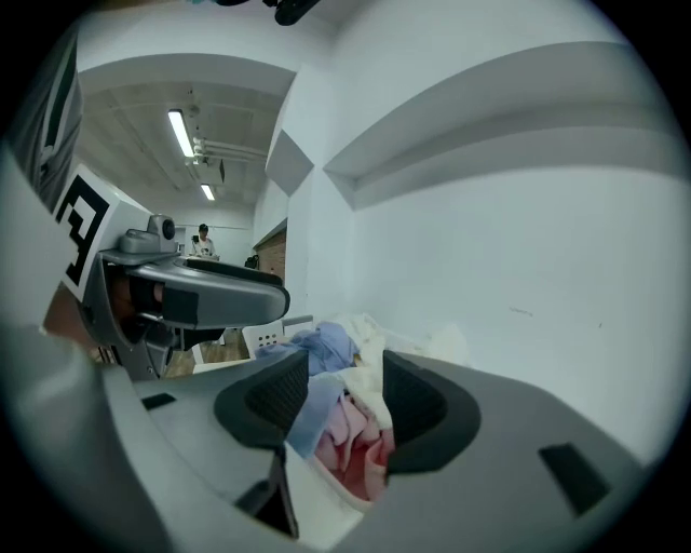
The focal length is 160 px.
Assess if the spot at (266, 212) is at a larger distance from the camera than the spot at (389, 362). Yep
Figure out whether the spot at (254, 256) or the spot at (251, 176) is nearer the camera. The nearer one is the spot at (251, 176).
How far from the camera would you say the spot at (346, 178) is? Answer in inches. 24.6 inches.
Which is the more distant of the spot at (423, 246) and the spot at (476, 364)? The more distant is the spot at (423, 246).
